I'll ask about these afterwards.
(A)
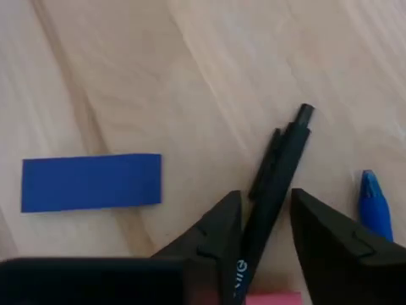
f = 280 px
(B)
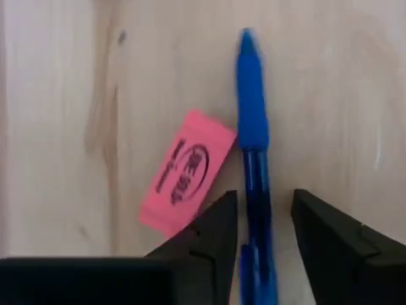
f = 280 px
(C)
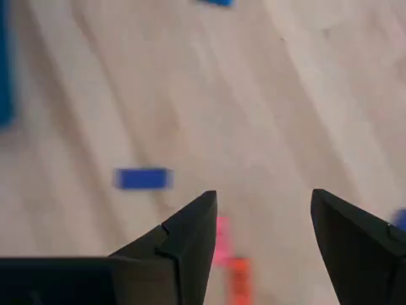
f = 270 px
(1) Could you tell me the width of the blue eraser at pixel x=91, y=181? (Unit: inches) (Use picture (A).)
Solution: 0.7 inches
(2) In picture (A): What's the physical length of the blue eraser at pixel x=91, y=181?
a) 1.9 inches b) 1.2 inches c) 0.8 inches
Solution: a
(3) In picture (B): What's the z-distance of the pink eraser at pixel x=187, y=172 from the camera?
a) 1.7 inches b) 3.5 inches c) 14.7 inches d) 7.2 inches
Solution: b
